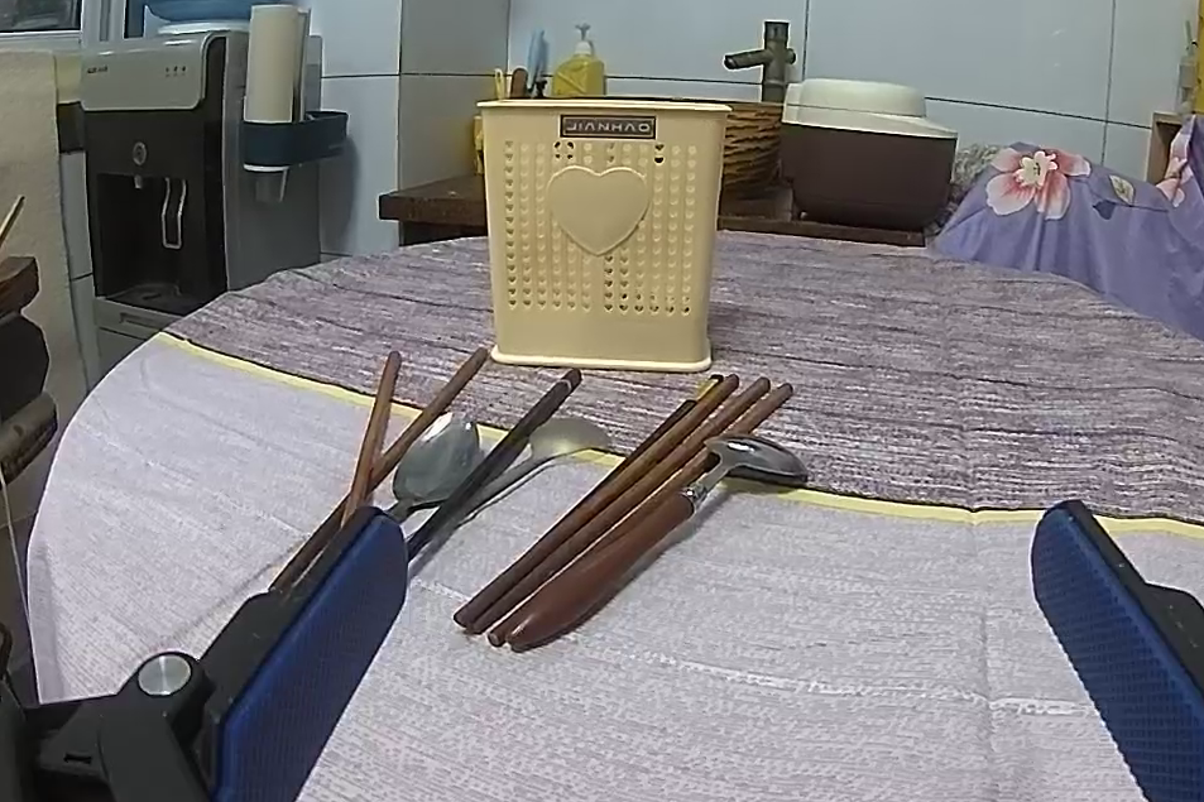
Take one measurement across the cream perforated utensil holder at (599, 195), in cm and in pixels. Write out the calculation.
Real size: about 12.9 cm
Opposite edges: (489, 229), (713, 237)
Size in pixels = sqrt((713 - 489)^2 + (237 - 229)^2) = 224 px
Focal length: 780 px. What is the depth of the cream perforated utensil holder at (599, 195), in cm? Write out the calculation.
Distance from the camera = focal length * real size / size in pixels = 780 * 12.9 / 224 = 44.9 cm
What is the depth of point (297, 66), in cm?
94.3
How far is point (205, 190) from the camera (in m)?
0.913
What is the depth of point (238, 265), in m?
0.990
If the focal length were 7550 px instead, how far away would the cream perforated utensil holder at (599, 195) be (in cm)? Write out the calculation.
Distance from the camera = focal length * real size / size in pixels = 7550 * 12.9 / 224 = 434.8 cm
